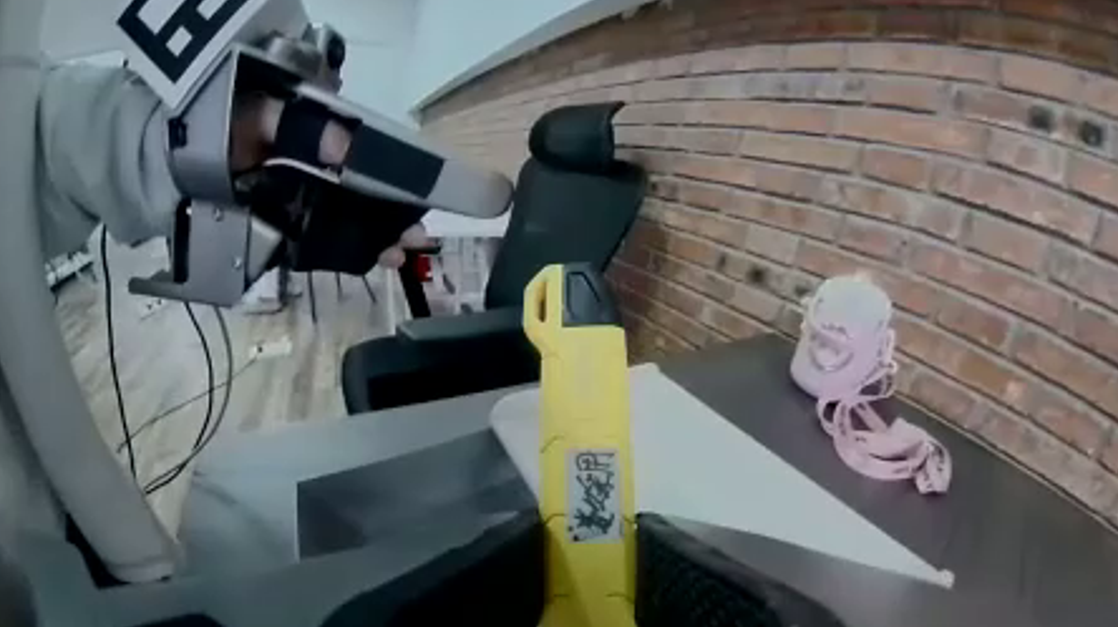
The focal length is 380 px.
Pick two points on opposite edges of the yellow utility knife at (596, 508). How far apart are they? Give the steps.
True size ≈ 2.5 cm
Endpoints: (542, 511), (633, 507)
Apparent size = √((633 - 542)² + (511 - 507)²) = 91 px
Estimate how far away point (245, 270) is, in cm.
13.3
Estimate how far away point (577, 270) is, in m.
0.120
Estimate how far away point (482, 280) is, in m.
1.286
